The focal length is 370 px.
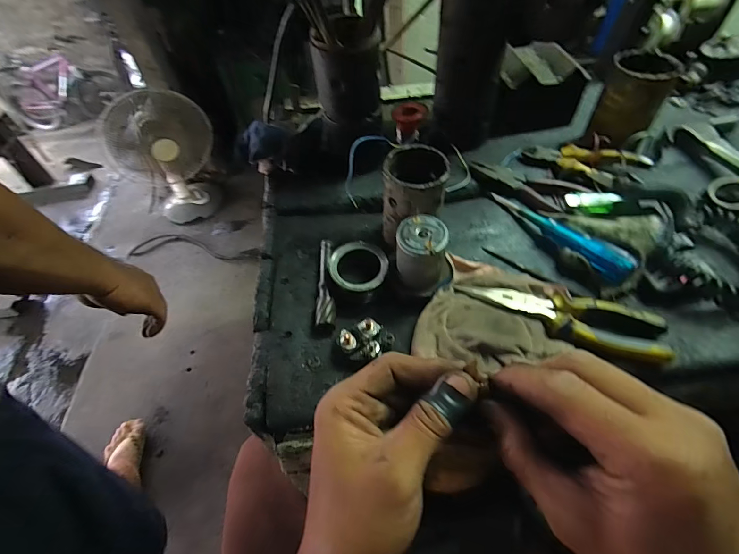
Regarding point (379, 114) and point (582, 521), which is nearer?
point (582, 521)

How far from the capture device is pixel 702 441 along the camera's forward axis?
0.149 m

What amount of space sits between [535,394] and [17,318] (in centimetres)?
261.2

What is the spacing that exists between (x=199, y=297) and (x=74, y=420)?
22.92 inches

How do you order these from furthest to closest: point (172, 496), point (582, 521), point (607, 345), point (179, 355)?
1. point (179, 355)
2. point (172, 496)
3. point (607, 345)
4. point (582, 521)

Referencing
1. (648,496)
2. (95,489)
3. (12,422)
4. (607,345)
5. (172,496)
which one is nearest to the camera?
(648,496)

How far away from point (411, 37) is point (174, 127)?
1459 millimetres

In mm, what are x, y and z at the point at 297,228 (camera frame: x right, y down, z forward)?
(-93, -63, 476)

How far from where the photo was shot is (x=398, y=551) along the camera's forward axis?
18.1 cm

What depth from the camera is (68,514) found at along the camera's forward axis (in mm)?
460

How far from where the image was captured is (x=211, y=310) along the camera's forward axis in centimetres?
148.1

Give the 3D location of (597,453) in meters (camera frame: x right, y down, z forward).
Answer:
(0.098, 0.076, 0.158)

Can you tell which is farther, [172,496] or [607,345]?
[172,496]

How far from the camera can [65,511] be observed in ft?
1.496

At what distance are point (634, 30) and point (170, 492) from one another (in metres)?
1.462

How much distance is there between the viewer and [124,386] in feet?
4.421

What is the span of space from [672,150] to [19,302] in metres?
2.714

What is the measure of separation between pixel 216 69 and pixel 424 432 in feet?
6.964

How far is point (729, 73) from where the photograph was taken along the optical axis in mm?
613

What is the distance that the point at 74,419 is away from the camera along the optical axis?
1.277m

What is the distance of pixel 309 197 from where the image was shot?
1.684 ft

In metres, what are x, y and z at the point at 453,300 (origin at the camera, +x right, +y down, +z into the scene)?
(0.089, 0.025, 0.391)

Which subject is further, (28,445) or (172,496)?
(172,496)
